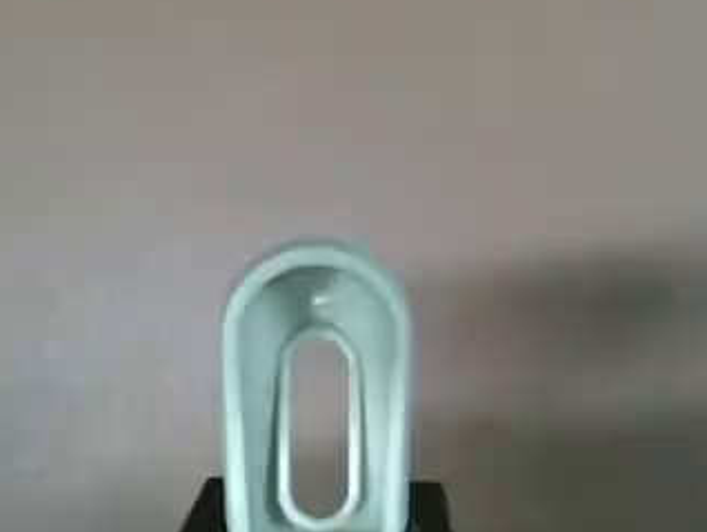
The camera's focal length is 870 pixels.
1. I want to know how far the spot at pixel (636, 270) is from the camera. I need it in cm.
Somewhere near 28.1 cm.
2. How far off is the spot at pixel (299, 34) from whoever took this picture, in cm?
29.3 cm.
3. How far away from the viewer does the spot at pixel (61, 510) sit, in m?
I'd say 0.282 m.
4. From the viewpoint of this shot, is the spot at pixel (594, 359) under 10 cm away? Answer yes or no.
no
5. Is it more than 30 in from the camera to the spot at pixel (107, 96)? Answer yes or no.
no
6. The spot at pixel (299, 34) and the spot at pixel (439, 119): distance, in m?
0.056 m
